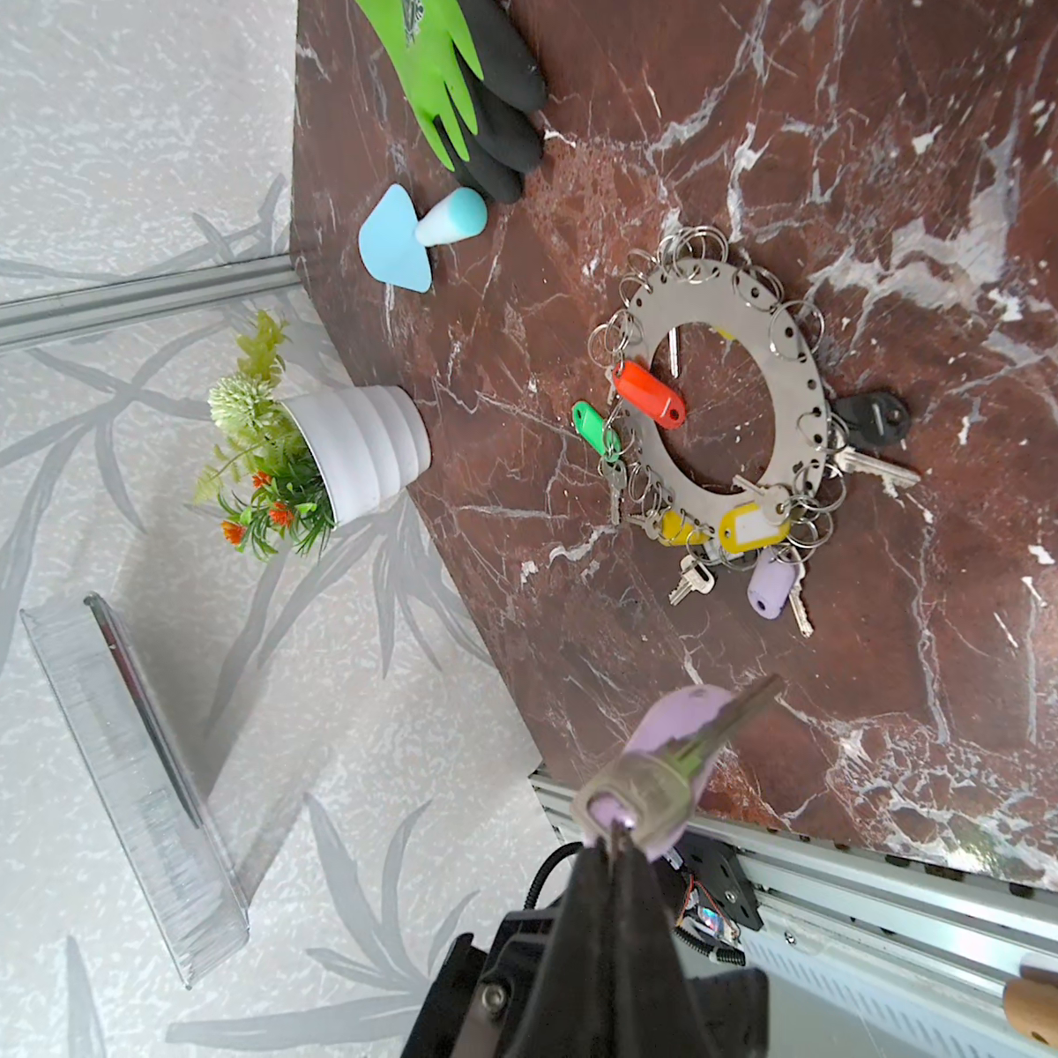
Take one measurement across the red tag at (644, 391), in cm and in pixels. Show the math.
True size ≈ 4.7 cm
Endpoints: (616, 370), (683, 421)
Size in the image = √((683 − 616)² + (421 − 370)²) = 84 px
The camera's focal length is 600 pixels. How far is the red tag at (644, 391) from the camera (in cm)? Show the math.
Distance = focal length × true size ÷ size in the image = 600 × 4.7 ÷ 84 = 33.6 cm
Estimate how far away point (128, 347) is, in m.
0.715
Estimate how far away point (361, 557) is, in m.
0.794
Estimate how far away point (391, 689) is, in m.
0.777
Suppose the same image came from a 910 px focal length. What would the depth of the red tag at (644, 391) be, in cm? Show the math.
Distance = focal length × true size ÷ size in the image = 910 × 4.7 ÷ 84 = 50.9 cm
